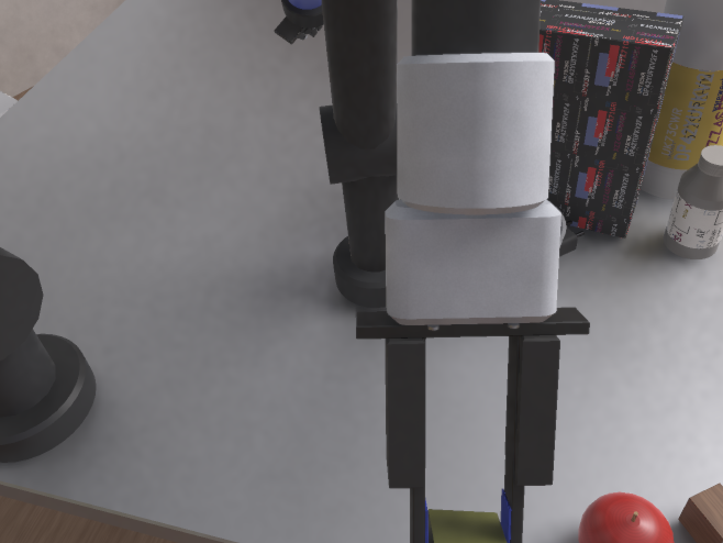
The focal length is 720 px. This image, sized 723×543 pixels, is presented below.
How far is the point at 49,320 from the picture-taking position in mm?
725

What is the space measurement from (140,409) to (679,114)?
582mm

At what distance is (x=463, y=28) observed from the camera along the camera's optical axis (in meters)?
0.263

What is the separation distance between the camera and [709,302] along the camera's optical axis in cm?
67.6

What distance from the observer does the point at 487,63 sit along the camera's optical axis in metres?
0.260

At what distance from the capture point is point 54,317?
0.727m

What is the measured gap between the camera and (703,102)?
69.2cm

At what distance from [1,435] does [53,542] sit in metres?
1.012

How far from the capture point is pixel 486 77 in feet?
0.856

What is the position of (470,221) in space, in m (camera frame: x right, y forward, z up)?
(0.044, 0.292, 0.020)

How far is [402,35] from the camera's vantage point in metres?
1.073

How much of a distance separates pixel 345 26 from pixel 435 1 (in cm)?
20.8

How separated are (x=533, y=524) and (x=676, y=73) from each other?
43.8 cm

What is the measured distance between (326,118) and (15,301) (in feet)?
0.903

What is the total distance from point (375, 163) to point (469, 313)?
1.002 feet

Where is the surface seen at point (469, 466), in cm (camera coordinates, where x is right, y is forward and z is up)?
(8.6, 57.9, -15.5)

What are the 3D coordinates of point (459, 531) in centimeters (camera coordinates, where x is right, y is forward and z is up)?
(4.7, 34.7, -12.4)

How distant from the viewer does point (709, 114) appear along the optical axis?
0.701 meters
